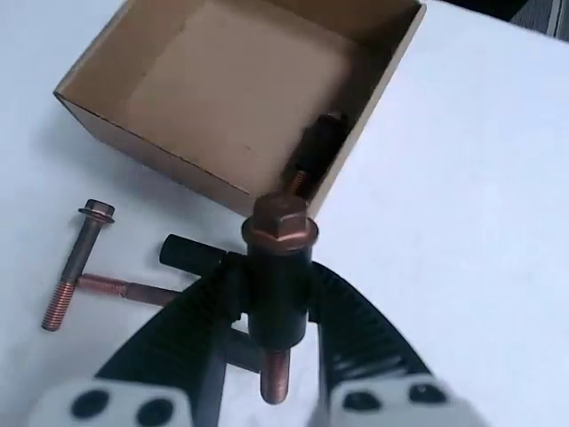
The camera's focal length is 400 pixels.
(1) Tell me the distance from the viewpoint to the copper bolt at (280,222).
Solution: approximately 4.5 inches
(2) What distance is the cardboard box at (239,81) from the camera at?
Solution: approximately 10.9 inches
(3) Camera-wise, the spot at pixel (404,108) or the spot at pixel (481,374), which is closer?
Solution: the spot at pixel (481,374)
(4) Taking the spot at pixel (20,234) as the closer one, how much farther is the spot at pixel (415,88)?
Solution: approximately 1.8 inches
(5) Need depth of the spot at pixel (25,281) from the camera.
Solution: approximately 9.0 inches
(6) What's the range from the camera to the spot at pixel (524,346)?
Solution: approximately 9.1 inches
(7) Report the depth value at the spot at pixel (452,175).
Solution: approximately 10.3 inches
